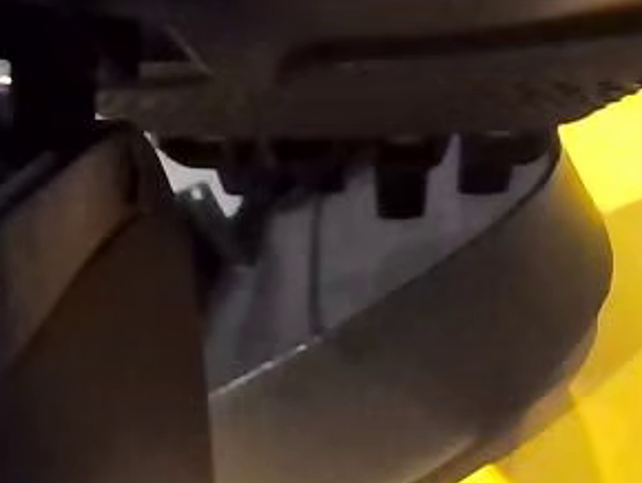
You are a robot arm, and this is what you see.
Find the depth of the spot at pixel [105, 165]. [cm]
Its depth is about 5.5 cm.
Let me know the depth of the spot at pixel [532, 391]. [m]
Around 0.151 m.
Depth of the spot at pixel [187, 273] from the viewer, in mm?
Somewhere near 69 mm.
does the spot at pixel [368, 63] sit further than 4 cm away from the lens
yes
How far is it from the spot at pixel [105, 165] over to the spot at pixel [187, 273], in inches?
0.7 in
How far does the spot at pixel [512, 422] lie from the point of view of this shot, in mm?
The spot at pixel [512, 422] sits about 149 mm away.
